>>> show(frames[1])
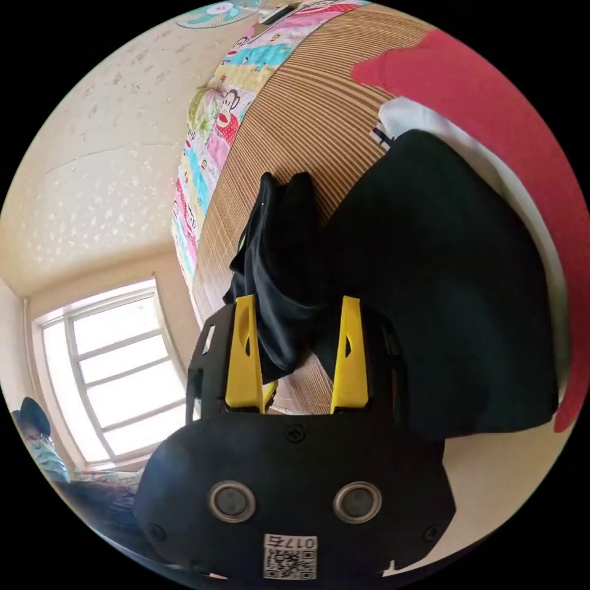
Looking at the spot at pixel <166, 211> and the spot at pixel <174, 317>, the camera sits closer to the spot at pixel <166, 211>.
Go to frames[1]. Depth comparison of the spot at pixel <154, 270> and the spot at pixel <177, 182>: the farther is the spot at pixel <154, 270>.
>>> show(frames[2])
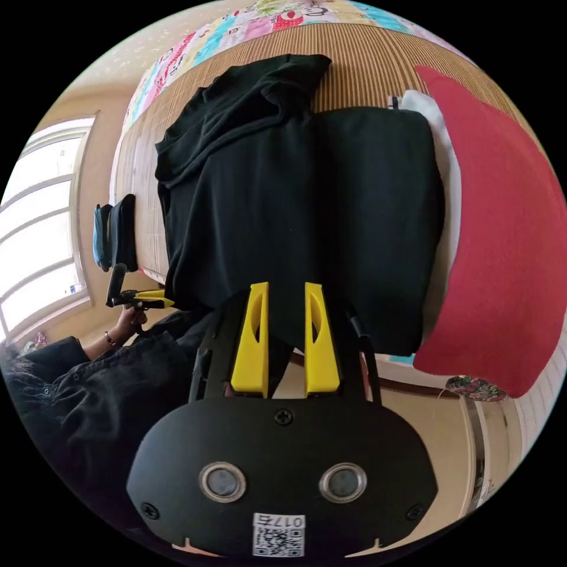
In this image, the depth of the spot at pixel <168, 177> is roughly 0.34 m.
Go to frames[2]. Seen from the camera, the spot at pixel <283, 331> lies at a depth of 0.30 m.
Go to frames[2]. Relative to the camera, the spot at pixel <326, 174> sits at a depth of 0.18 m.
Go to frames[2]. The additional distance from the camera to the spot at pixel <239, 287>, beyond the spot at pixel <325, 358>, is 0.25 m.
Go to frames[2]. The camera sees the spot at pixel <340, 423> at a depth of 0.04 m.
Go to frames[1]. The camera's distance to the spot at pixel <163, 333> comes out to 1.62 m.
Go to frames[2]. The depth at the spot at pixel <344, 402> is 0.05 m.
